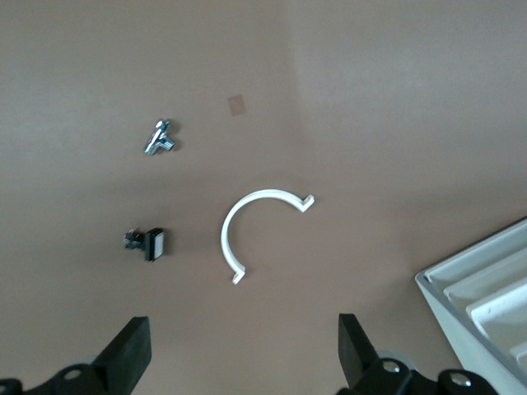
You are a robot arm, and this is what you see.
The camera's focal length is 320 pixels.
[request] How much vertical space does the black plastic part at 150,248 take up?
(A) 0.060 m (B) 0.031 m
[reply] B
